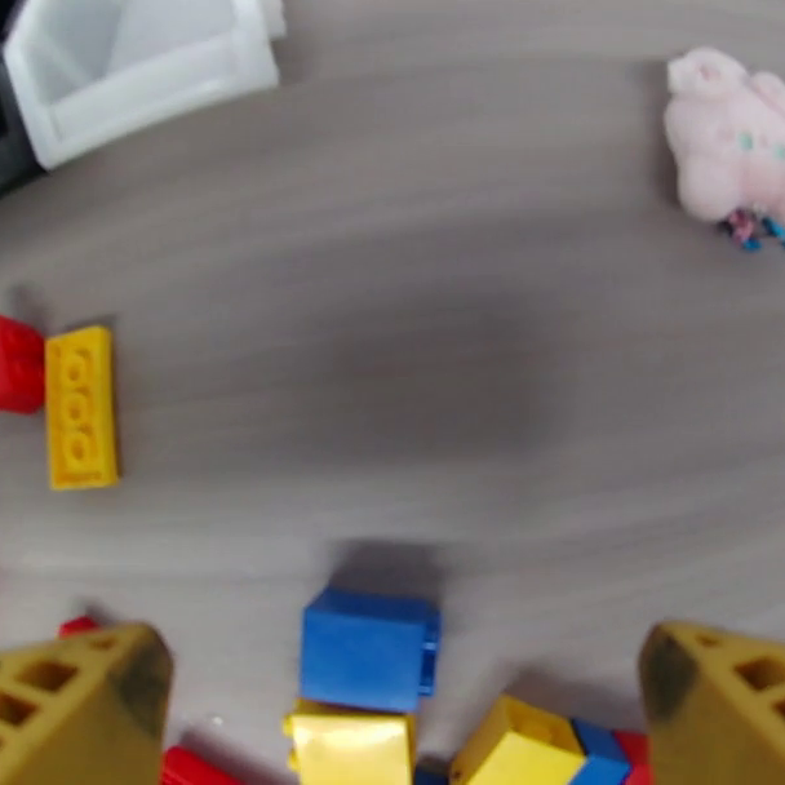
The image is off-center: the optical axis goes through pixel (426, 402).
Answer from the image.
In centimetres, what is the displacement from the camera's optical center to the pink toy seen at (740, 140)? Use the axes x right, y up, z backward. -> 12.3, 9.6, -15.3
